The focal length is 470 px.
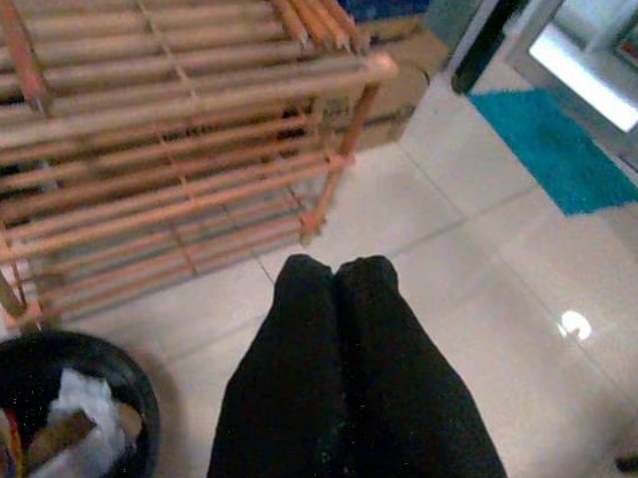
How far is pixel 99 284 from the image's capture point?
2.634 ft

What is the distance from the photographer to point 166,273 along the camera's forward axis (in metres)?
0.856

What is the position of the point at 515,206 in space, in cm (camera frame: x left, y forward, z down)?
(-50.2, 119.6, -8.2)

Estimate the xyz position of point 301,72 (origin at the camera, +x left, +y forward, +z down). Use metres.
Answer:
(0.023, 0.585, -0.211)

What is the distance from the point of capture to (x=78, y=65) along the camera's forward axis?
513 millimetres

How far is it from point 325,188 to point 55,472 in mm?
569

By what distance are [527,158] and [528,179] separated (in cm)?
7.7

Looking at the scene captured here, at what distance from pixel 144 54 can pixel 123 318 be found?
0.458 metres

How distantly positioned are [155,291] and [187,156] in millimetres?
257

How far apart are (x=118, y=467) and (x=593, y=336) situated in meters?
0.969

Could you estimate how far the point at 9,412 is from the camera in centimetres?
54.7

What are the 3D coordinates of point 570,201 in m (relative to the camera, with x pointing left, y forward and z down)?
(-0.672, 1.255, -0.101)

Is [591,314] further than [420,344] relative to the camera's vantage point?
Yes

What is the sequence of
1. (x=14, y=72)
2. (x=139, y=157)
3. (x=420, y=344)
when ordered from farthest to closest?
(x=139, y=157) → (x=14, y=72) → (x=420, y=344)

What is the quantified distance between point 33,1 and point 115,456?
1.877 ft

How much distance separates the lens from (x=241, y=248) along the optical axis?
922 millimetres

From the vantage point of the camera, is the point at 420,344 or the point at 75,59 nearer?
the point at 420,344

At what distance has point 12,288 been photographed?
0.679 meters

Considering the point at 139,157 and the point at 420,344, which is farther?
the point at 139,157

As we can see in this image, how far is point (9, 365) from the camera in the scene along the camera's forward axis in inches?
21.28

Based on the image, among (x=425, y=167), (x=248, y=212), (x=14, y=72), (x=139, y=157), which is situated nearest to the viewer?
(x=14, y=72)

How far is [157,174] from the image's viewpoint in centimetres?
67.6

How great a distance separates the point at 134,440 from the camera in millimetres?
611
